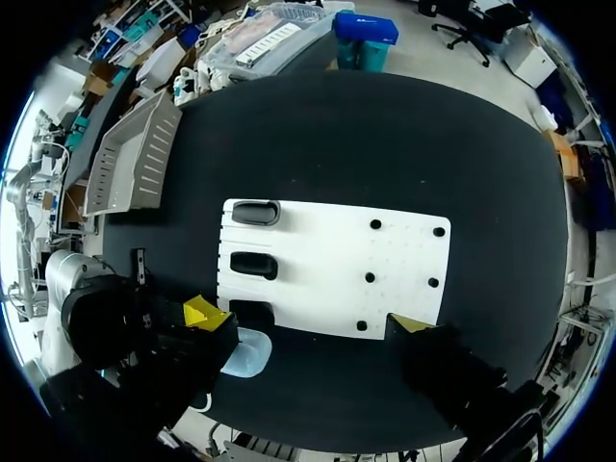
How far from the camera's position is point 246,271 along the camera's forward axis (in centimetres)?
22.3

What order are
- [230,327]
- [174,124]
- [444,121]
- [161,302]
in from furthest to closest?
[174,124] → [444,121] → [161,302] → [230,327]

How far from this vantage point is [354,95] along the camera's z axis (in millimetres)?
240

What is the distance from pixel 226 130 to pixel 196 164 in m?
0.076

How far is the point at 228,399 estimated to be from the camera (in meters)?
0.274

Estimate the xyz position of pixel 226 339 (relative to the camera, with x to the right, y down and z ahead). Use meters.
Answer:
(-0.041, 0.047, 0.083)

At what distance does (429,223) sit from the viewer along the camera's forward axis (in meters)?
0.214

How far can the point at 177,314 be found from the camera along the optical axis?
118 millimetres

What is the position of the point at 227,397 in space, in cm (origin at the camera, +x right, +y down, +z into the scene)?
(-15.9, 29.5, 27.4)

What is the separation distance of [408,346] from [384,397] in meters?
0.254

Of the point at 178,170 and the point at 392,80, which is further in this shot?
the point at 178,170

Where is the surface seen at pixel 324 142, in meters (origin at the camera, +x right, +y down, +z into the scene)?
(0.017, -0.132, 0.247)

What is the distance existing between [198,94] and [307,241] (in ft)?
2.566

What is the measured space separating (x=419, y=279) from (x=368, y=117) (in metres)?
0.224

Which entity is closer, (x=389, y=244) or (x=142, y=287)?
(x=142, y=287)

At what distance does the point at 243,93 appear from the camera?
275 millimetres

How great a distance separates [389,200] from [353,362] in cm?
21.7

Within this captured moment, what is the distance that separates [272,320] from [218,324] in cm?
13.7

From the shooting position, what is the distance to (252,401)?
26.4 cm

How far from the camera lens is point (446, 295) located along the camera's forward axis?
0.215 metres

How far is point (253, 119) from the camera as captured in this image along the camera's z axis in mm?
268

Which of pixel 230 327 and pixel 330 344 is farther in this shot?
pixel 330 344

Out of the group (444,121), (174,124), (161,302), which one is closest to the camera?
(161,302)
